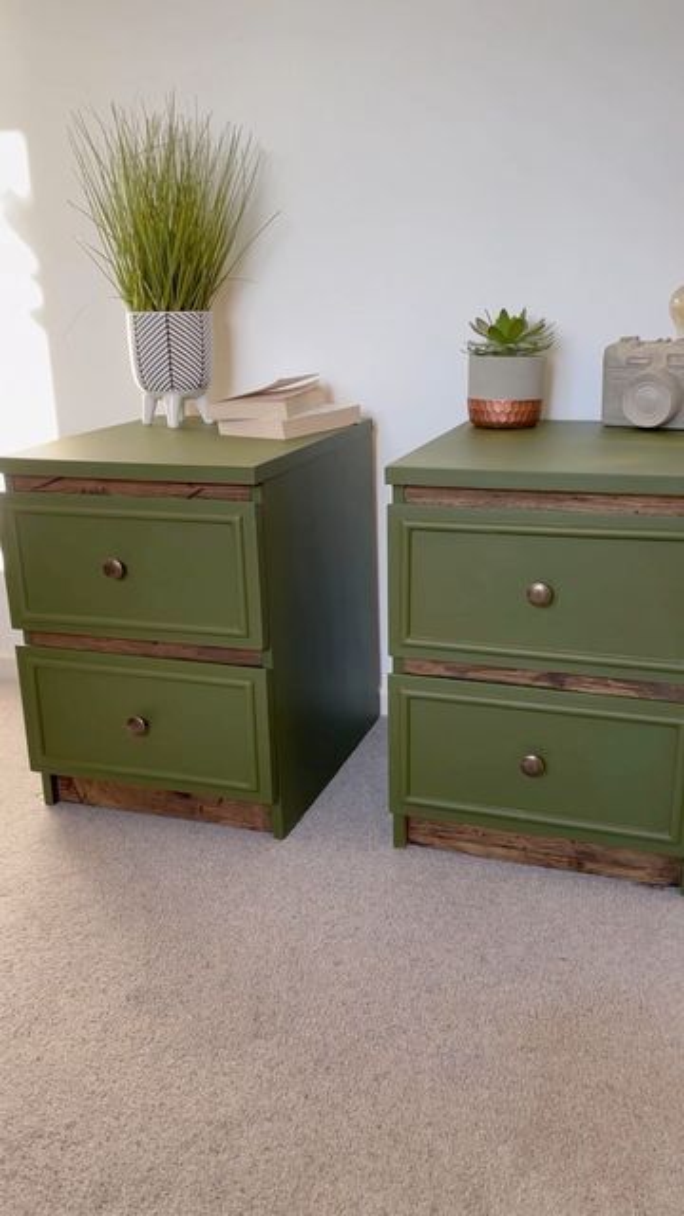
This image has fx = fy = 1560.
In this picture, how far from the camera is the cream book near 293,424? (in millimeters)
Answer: Roughly 2414 mm from the viewpoint.
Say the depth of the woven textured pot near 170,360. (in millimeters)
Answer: Looks like 2545 mm.
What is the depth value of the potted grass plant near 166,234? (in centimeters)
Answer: That's 250.6 cm.
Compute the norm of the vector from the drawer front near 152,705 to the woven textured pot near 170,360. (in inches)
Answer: About 22.6 in apart.
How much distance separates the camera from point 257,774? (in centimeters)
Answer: It's about 236.1 cm away.
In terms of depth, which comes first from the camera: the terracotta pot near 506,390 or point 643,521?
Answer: Point 643,521, it seems.
